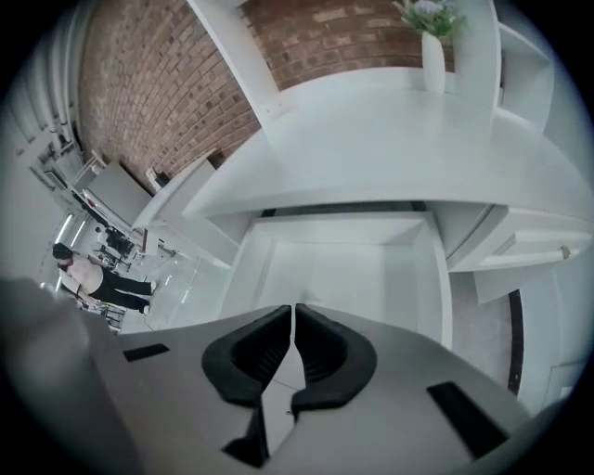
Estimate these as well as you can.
Q: Locate any drawer with one point.
A: (x=343, y=274)
Q: At what distance from the camera does the point at (x=373, y=288) appear, in cm? No need to be exact.
A: 21cm
Q: Looking at this photo, is the point at (x=271, y=134) or the point at (x=419, y=246) farther from where the picture was taken?
A: the point at (x=271, y=134)
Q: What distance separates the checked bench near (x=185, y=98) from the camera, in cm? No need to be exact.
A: not in this picture
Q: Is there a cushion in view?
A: no
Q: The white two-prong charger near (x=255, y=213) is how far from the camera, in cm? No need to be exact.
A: not in view
